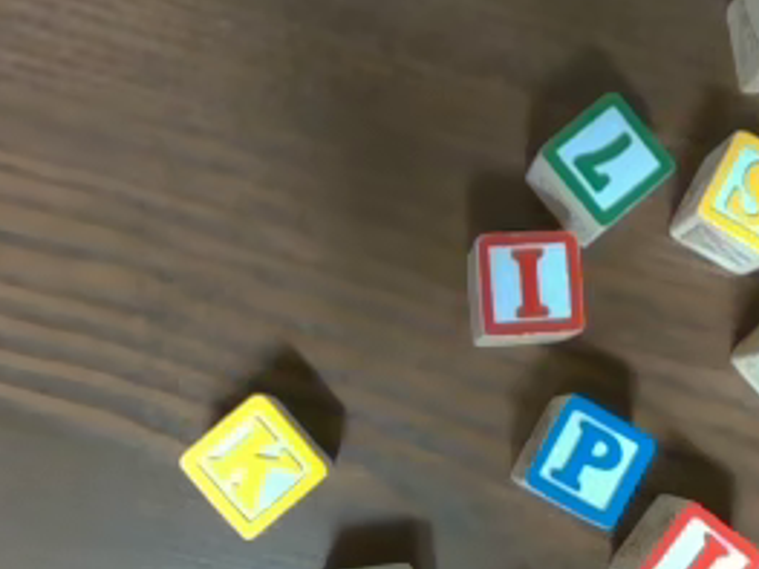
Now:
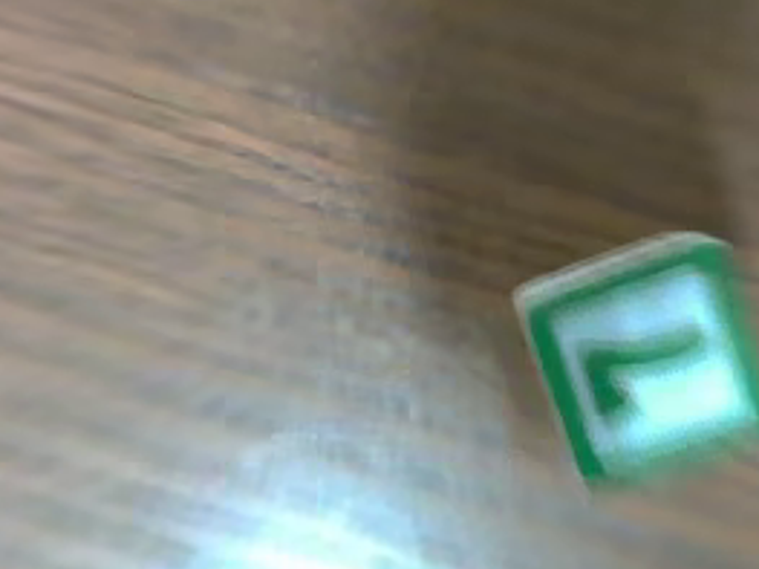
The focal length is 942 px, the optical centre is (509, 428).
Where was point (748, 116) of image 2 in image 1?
[637, 62]
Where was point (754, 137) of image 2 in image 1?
[641, 72]
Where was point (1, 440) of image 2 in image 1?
[232, 231]
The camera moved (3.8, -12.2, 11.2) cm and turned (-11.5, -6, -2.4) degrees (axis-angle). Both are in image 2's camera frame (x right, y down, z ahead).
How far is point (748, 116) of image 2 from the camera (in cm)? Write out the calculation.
Match in image 1: (637, 62)
Lens distortion: small
Corrected for the turn = (637, 62) rotated by (11.5, 6, 2.4) degrees = (781, -180)
Disparity in y = -180 − 116 = -296 px
Pixels from centre = -180 − 428 = -608 px
Depth = (focal length × move down − pixels from centre × move ahead) / disparity = (942 × (-12.2) − (-608) × 11.2) / (-296) = (-11492.4 − (-6809.6)) / (-296) = -4682.8 / (-296) = 15.8 cm
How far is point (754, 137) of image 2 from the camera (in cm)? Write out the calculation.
Match in image 1: (641, 72)
Lens distortion: small
Corrected for the turn = (641, 72) rotated by (11.5, 6, 2.4) degrees = (785, -168)
Disparity in y = -168 − 137 = -305 px
Pixels from centre = -168 − 428 = -596 px
Depth = (focal length × move down − pixels from centre × move ahead) / disparity = (942 × (-12.2) − (-596) × 11.2) / (-305) = (-11492.4 − (-6675.2)) / (-305) = -4817.2 / (-305) = 15.8 cm
